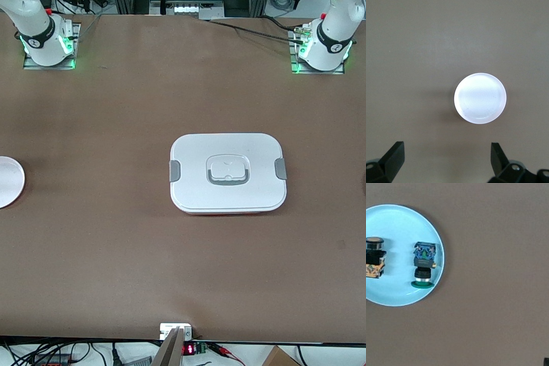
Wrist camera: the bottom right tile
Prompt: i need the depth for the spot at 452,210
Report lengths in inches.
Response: ~20.7 in

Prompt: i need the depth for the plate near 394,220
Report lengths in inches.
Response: ~21.0 in

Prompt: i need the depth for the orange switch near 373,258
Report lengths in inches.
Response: ~20.8 in

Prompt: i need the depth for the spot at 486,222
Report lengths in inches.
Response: ~20.9 in

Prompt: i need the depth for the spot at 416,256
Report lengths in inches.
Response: ~20.8 in

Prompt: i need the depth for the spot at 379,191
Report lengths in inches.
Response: ~20.6 in

